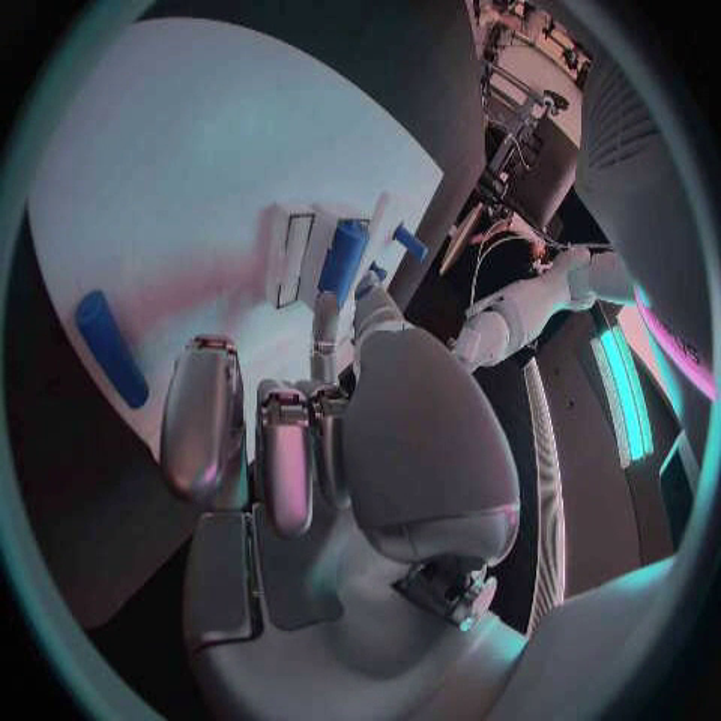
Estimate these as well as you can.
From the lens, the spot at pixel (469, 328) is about 33.8cm away.
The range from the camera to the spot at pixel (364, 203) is 15.0cm.
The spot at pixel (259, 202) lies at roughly 8.3cm from the camera.
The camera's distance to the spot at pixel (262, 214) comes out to 8.9cm.
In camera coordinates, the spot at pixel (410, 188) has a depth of 19.3cm.
